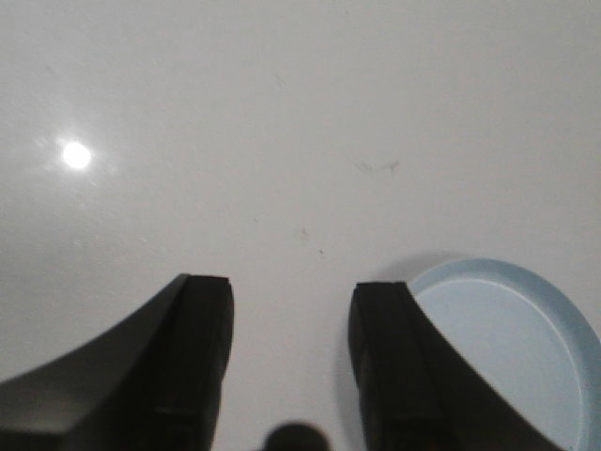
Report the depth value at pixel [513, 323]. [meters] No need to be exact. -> It's roughly 0.34 m from the lens.
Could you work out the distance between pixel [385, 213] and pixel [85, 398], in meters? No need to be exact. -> I get 0.30 m.
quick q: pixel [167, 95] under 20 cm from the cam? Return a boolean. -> False
